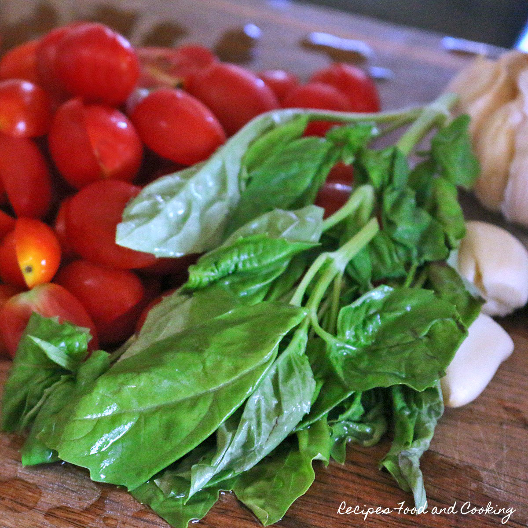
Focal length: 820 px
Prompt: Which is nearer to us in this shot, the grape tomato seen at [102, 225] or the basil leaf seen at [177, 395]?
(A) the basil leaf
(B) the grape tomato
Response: (A) the basil leaf

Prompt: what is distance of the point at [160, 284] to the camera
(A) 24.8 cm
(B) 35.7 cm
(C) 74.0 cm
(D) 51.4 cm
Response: (A) 24.8 cm

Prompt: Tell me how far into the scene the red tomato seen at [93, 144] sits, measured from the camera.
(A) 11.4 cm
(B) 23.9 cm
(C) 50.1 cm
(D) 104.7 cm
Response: (B) 23.9 cm

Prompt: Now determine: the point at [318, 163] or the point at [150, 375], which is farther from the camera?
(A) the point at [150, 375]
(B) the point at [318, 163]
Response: (B) the point at [318, 163]

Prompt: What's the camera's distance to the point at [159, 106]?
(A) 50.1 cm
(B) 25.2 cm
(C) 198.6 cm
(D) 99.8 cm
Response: (B) 25.2 cm

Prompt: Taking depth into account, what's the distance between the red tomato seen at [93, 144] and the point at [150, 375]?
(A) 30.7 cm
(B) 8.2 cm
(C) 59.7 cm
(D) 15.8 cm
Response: (B) 8.2 cm

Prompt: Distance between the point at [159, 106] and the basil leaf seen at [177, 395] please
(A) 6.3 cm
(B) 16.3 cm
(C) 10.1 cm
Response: (C) 10.1 cm

